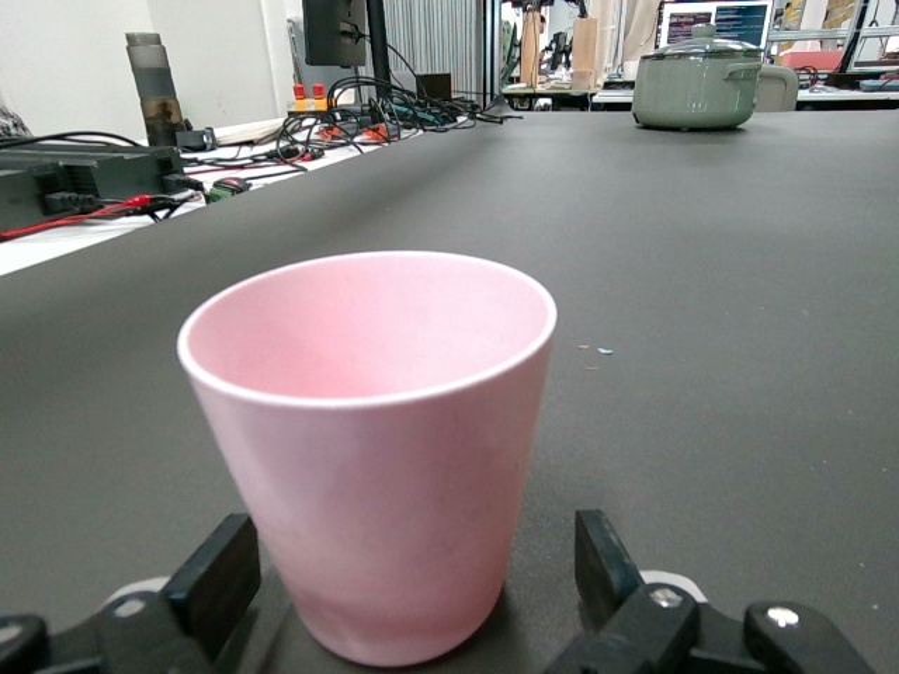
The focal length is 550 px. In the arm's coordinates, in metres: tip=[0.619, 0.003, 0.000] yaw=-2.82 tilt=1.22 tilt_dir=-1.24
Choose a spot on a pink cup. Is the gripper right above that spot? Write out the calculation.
Pink cup: at (367, 382)
Where the gripper would land: (419, 548)
Error right in the image ≈ -0.011 m
Error up in the image ≈ 0.011 m
Image right, in the arm's axes = (cos(yaw), sin(yaw)) = (cos(-2.82), sin(-2.82)) = (-0.949, -0.316)
Image up, in the arm's axes = (-sin(yaw), cos(yaw)) = (0.316, -0.949)
Move = error right × image right + error up × image up = -0.011 × (-0.949, -0.316) + 0.011 × (0.316, -0.949) = (0.014, -0.007) m
New position = tip + move = (0.619, 0.003) + (0.014, -0.007) = (0.633, -0.004) m
Distance to move = √(0.014² + (-0.007)²) = 0.016 m
Lined up (within 0.02 m)? 0.016 < 0.02, so yes
